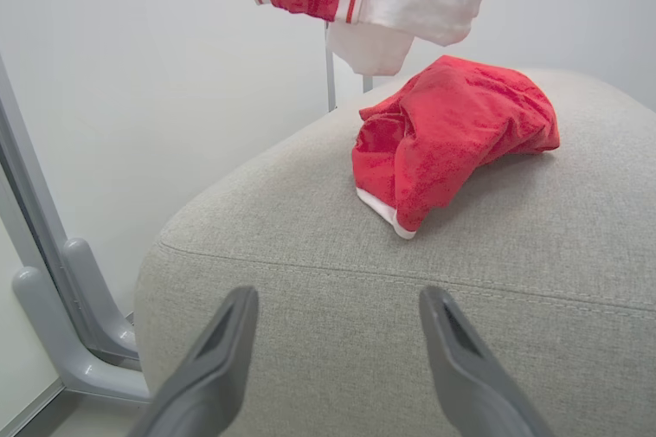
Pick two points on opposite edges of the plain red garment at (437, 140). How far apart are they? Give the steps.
Real size ~ 16.2 cm
Edge pixels: (357, 189), (532, 82)
Apparent size = sqrt((532 - 357)**2 + (189 - 82)**2) = 205 px
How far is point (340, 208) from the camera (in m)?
0.33
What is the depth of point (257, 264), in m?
0.31
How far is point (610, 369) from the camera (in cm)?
23.5
